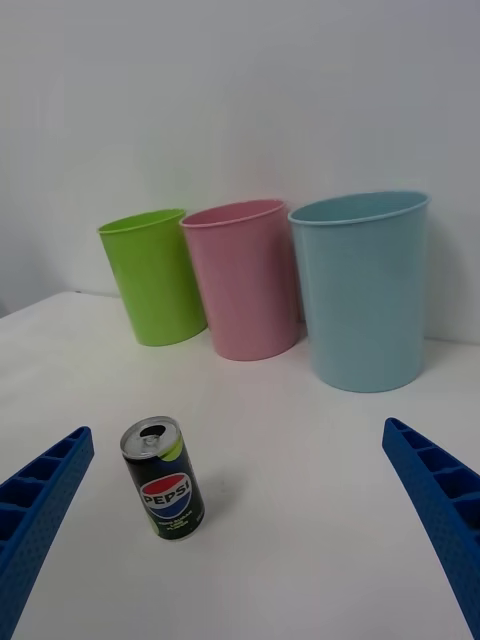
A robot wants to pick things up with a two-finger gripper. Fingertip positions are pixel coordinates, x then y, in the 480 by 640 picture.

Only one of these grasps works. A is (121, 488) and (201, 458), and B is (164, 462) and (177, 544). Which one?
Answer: A

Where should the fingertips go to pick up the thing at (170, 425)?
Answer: [[118, 479], [197, 445]]

